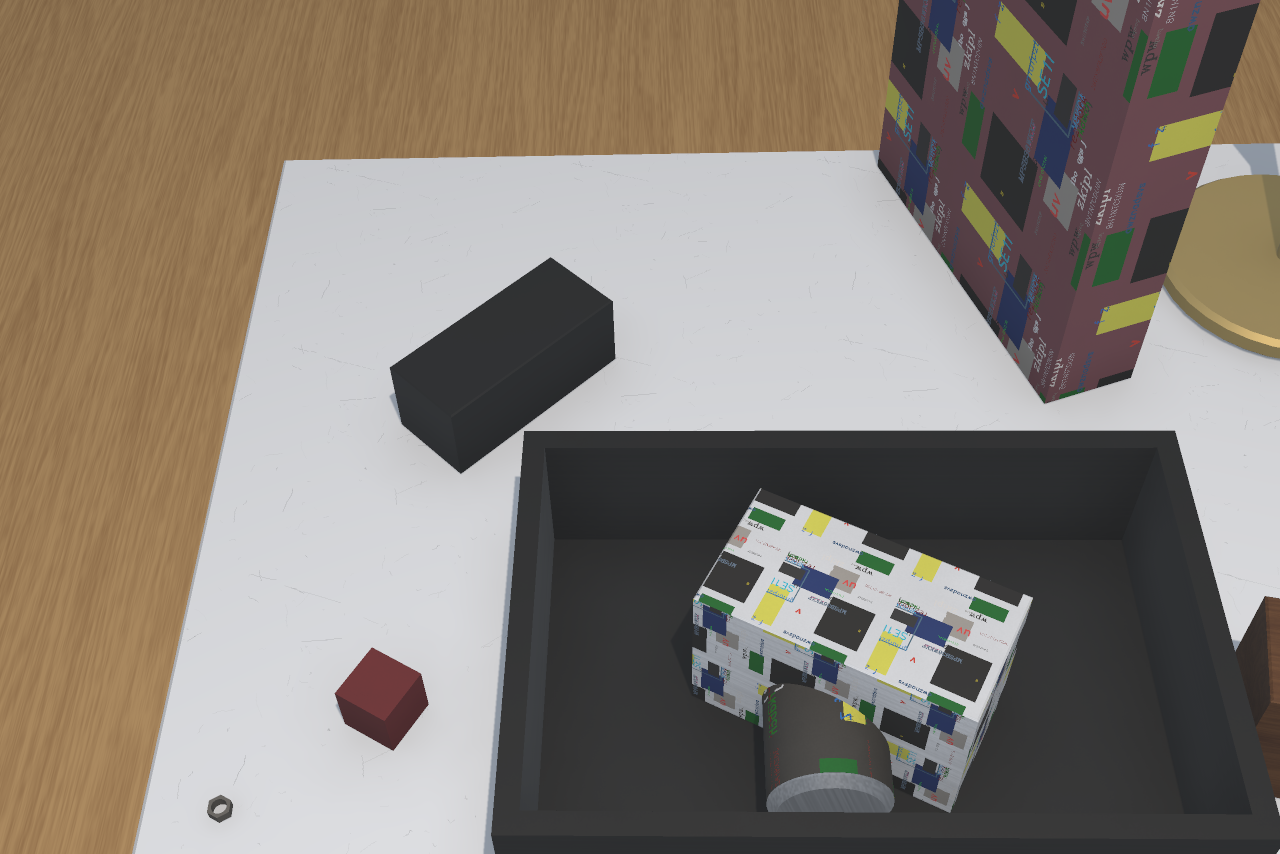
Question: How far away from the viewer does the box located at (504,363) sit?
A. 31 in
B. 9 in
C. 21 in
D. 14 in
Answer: A

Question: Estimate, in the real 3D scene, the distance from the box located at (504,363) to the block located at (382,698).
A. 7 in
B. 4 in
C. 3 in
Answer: A

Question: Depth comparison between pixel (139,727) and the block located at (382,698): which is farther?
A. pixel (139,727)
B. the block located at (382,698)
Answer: A

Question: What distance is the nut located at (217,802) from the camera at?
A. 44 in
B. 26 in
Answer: B

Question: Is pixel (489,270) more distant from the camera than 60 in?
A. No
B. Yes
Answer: A

